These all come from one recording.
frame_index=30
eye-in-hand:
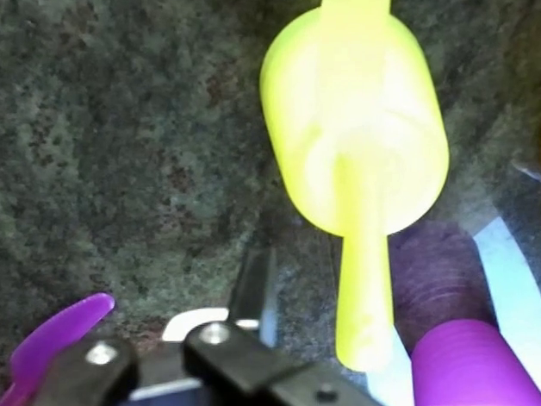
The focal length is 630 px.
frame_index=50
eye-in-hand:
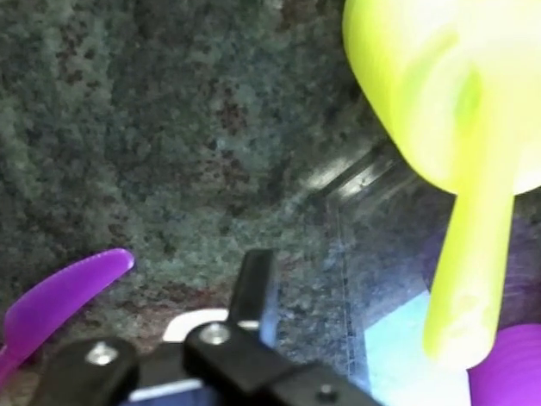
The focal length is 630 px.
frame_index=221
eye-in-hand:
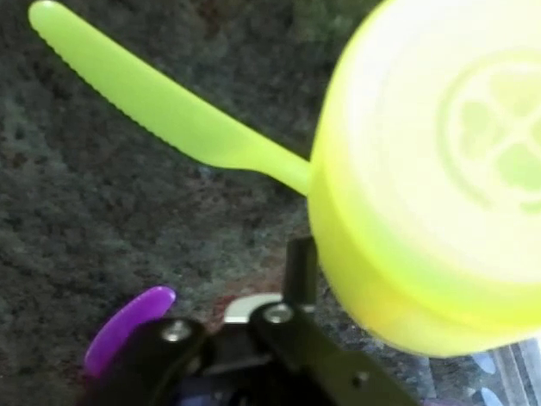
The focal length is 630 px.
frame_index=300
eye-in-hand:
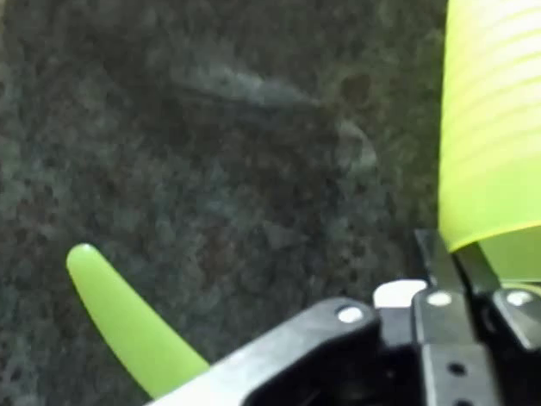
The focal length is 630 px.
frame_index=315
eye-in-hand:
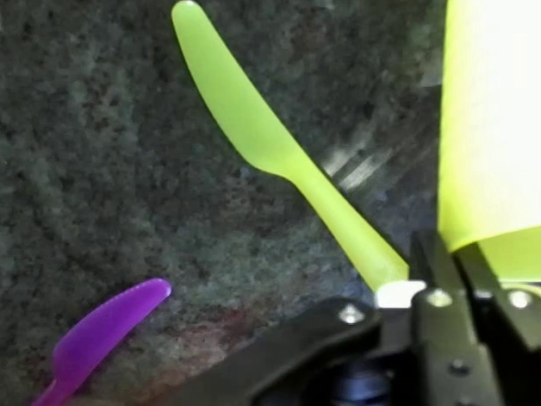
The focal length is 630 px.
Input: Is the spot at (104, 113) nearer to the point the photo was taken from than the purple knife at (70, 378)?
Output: yes
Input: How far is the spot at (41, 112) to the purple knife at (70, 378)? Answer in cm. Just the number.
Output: 14.5
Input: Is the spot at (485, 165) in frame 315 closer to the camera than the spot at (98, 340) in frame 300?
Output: yes
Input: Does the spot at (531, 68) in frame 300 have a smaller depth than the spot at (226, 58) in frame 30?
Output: yes
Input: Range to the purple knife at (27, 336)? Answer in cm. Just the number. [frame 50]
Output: 31.4
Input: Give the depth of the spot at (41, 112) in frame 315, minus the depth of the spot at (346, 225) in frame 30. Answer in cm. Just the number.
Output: 3.7
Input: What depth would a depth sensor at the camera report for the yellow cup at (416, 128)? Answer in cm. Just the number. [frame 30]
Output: 20.4
